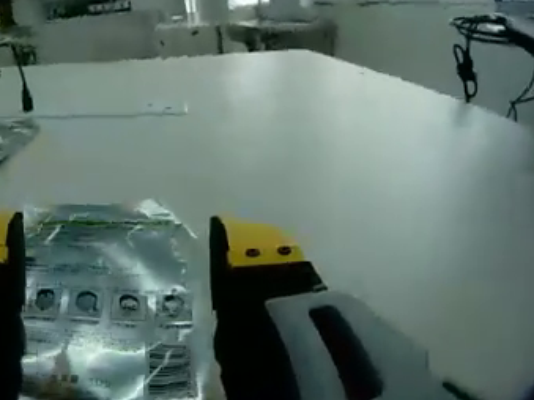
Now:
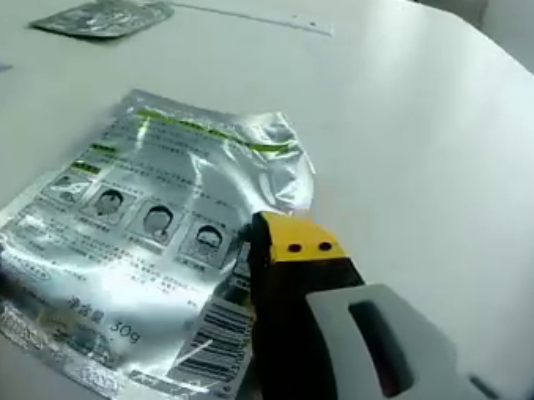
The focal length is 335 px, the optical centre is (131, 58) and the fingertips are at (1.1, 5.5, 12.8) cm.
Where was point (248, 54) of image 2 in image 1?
[118, 153]
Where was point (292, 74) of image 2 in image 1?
[161, 161]
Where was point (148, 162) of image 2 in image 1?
[62, 261]
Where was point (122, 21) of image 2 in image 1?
out of view
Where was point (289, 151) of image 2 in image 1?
[169, 226]
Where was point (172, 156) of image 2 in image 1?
[78, 251]
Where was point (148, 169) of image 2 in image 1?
[64, 266]
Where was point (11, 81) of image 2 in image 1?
out of view
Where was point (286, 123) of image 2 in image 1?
[160, 206]
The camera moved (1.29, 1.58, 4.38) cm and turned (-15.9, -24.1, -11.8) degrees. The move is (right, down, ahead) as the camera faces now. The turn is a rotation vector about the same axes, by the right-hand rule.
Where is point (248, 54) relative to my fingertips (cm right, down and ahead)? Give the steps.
Match in image 1: (118, 153)
Lens distortion: too large to triangulate
Depth by eye ≈ 29.8 cm
Right of the camera ≈ 10.9 cm
Down from the camera ≈ -0.4 cm
From the fingertips = (right, down, depth) - fingertips = (10.9, -0.4, 29.8) - (1.1, 5.5, 12.8) = (9.8, -5.9, 17.0) cm
If I closed now, would that point be between the fingertips? no
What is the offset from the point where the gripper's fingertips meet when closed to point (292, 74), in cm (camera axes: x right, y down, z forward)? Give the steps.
Match in image 1: (161, 161)
Lens distortion: too large to triangulate
Depth by eye ≈ 25.6 cm
Right of the camera ≈ 13.4 cm
Down from the camera ≈ 1.4 cm
From the fingertips = (right, down, depth) - fingertips = (13.4, 1.4, 25.6) - (1.1, 5.5, 12.8) = (12.3, -4.1, 12.8) cm
If I closed now, would that point be between the fingertips? no
